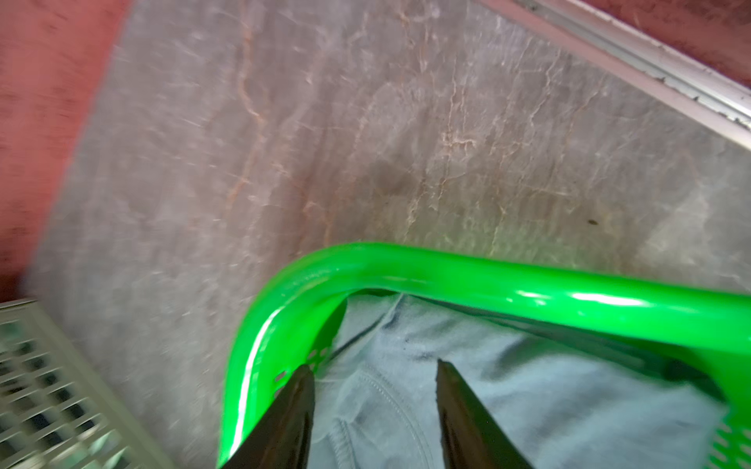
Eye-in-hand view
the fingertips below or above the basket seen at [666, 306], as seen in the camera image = Below.
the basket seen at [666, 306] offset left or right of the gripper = Right by 10.6 cm.
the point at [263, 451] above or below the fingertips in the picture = Below.
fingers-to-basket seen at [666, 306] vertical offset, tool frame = Up by 2.2 cm.
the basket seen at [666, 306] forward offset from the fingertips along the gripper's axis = 1.2 cm.
